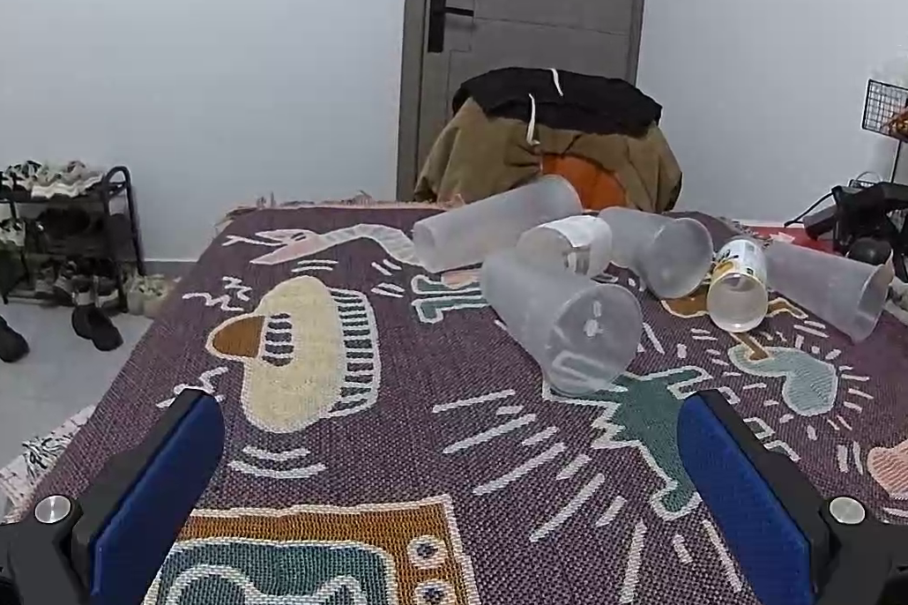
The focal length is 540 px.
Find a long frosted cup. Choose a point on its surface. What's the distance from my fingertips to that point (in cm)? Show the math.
Where the fingertips would meet: pixel (445, 376), depth ~ 13.1 cm
Long frosted cup: pixel (494, 222), depth ~ 56.8 cm
Forward = object depth - fingertip depth = 56.8 - 13.1 = 43.7 cm
Right of the fingertips ~ 5.1 cm
Down from the fingertips ~ -4.7 cm
Distance = sqrt(forward**2 + right**2 + down**2) = sqrt(43.7**2 + 5.1**2 + (-4.7)**2) = 44.2 cm
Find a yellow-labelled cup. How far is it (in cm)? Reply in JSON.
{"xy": [739, 284], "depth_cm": 44.9}
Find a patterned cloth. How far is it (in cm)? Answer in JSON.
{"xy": [406, 470], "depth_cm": 30.0}
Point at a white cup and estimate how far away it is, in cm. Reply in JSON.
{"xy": [566, 242], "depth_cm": 50.2}
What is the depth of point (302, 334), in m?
0.430
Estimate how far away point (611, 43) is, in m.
1.859
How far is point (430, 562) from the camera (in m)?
0.238
